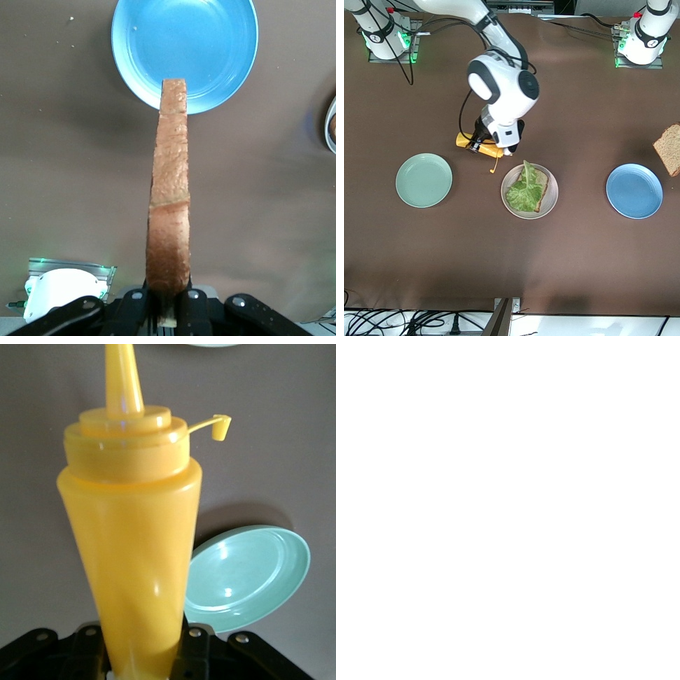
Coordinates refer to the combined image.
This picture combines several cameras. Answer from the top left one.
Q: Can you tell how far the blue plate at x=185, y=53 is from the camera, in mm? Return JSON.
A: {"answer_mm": 388}
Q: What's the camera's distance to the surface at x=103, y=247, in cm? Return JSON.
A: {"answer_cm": 62.6}
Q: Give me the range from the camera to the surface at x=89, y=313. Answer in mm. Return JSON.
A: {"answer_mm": 105}
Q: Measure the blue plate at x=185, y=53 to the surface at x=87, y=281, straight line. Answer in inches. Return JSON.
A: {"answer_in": 21.5}
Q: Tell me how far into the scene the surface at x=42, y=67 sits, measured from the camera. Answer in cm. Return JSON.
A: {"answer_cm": 38.9}
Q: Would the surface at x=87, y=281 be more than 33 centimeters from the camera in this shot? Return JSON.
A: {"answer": true}
